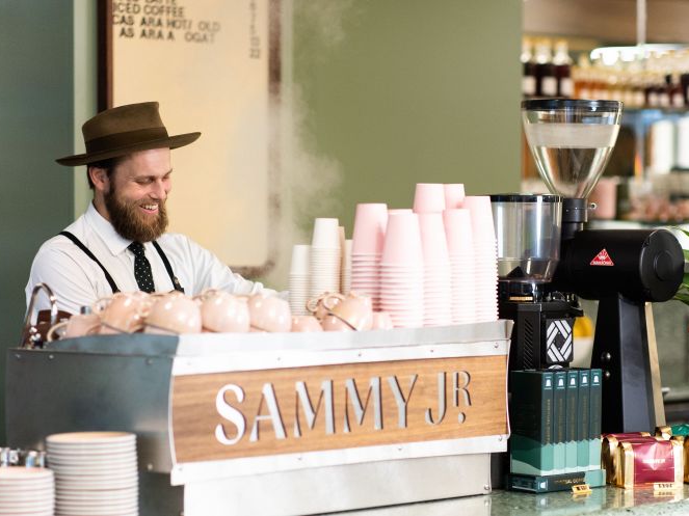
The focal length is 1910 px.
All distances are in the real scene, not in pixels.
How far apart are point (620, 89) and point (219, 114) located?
5.25 metres

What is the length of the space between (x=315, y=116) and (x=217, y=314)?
3.63m

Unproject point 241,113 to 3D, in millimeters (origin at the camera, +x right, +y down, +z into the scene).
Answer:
(-338, -475, 6296)

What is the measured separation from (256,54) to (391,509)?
3.22 metres

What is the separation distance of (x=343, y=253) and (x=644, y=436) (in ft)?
2.47

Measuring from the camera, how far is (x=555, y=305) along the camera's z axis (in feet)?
13.1

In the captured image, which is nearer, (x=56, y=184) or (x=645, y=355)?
(x=645, y=355)

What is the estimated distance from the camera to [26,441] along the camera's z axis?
10.5 feet

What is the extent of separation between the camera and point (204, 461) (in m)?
2.90

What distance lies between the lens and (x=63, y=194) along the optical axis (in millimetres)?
5753

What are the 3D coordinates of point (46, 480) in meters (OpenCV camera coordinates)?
(-0.42, 0.31, 2.67)

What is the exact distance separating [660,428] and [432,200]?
2.77 ft

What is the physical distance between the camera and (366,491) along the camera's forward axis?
3262mm

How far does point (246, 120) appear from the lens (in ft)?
20.7

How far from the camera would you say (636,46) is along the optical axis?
9697mm

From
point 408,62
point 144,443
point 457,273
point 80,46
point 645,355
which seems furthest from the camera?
point 408,62

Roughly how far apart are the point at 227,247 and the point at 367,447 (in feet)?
10.2

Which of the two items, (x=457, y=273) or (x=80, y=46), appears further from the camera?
(x=80, y=46)

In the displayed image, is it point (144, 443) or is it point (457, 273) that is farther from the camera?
point (457, 273)

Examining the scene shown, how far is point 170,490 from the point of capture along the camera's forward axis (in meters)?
2.91

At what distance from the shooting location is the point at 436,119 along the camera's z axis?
7.15 metres

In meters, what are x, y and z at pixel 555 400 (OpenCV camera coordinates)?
(0.40, 0.27, 3.68)

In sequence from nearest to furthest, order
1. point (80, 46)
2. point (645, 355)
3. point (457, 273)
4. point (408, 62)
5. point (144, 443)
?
point (144, 443) < point (457, 273) < point (645, 355) < point (80, 46) < point (408, 62)
